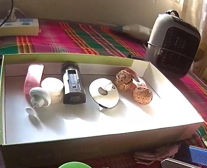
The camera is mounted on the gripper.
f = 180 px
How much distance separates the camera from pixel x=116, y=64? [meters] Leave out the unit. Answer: 0.285
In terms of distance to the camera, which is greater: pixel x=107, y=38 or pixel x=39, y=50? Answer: pixel x=107, y=38
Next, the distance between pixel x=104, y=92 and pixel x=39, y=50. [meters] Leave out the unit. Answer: 0.168
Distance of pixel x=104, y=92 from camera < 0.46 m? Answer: Yep
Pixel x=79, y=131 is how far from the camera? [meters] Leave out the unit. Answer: 0.176
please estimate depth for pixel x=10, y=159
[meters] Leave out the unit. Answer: 0.107
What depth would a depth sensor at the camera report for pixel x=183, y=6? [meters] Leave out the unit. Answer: 0.555
